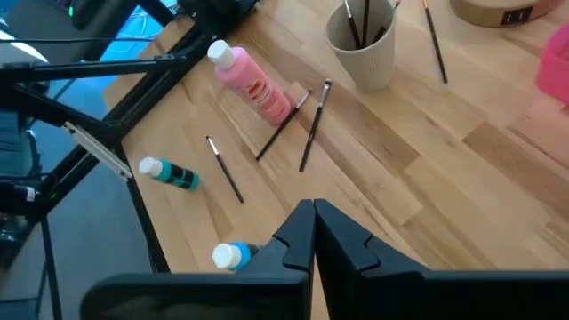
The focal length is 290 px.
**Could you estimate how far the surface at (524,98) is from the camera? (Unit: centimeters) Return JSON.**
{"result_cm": 34}

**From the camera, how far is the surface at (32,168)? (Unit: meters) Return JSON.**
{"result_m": 2.35}

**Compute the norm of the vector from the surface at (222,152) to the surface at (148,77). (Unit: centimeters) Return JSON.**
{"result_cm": 28}

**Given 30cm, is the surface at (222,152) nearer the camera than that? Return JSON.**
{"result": false}

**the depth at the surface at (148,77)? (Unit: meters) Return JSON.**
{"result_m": 0.62}

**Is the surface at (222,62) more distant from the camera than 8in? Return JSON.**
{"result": true}

